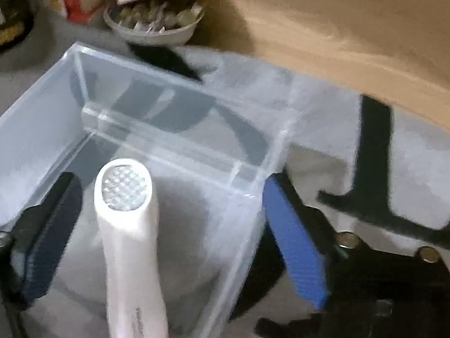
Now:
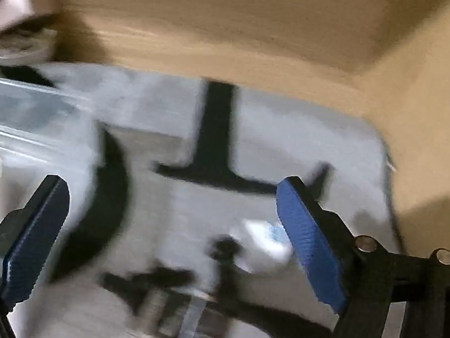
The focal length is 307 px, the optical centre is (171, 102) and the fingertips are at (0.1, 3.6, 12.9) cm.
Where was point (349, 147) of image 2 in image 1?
out of view
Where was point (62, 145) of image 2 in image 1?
[222, 158]
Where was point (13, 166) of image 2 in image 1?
[155, 176]
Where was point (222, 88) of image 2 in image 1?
[378, 106]
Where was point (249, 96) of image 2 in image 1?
[402, 121]
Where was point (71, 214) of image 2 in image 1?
[238, 248]
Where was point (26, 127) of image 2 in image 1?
[170, 127]
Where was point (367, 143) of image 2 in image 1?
out of view
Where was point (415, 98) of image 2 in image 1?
out of view
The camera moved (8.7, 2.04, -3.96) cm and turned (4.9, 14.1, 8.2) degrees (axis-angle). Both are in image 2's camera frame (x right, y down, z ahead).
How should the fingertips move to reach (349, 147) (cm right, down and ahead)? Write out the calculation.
In image 1: out of view, so can't triangulate
Depth: about 27.9 cm
Right of the camera: about 18.6 cm
Down from the camera: about 4.7 cm
From the fingertips = (right, down, depth) - fingertips = (18.6, 4.7, 27.9) - (0.1, 3.6, 12.9) = (18.5, 1.1, 15.0) cm
If I closed now, would that point be between the fingertips? no
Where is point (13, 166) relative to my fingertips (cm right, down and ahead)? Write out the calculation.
In image 1: (155, 176)
Lens distortion: too large to triangulate
Depth: about 24.9 cm
Right of the camera: about -14.4 cm
Down from the camera: about 5.9 cm
From the fingertips = (right, down, depth) - fingertips = (-14.4, 5.9, 24.9) - (0.1, 3.6, 12.9) = (-14.5, 2.3, 12.0) cm
If I closed now, would that point be between the fingertips? no
